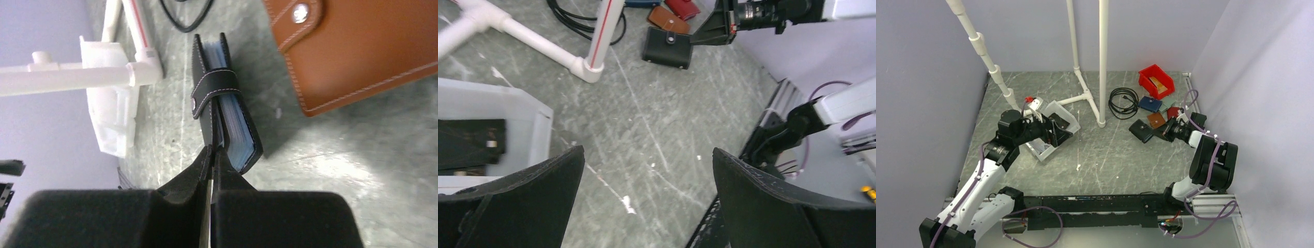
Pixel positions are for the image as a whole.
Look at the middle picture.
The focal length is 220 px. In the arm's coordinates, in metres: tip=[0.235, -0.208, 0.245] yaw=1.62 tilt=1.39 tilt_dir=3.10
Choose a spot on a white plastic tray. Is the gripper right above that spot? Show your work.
White plastic tray: at (500, 98)
Spot straight below the gripper: (587, 201)
Error right in the picture: about -0.136 m
Error up in the picture: about 0.104 m
Picture right, in the arm's axes = (cos(yaw), sin(yaw)) = (cos(1.62), sin(1.62)) = (-0.049, 0.999)
Picture up, in the arm's axes = (-sin(yaw), cos(yaw)) = (-0.999, -0.049)
Move = error right * picture right + error up * picture up = -0.136 * (-0.049, 0.999) + 0.104 * (-0.999, -0.049) = (-0.097, -0.141) m
Target = tip + move = (0.235, -0.208) + (-0.097, -0.141) = (0.138, -0.349) m
Distance to move = sqrt((-0.097)^2 + (-0.141)^2) = 0.171 m
Lined up (within 0.02 m)? 0.171 >= 0.02, so no
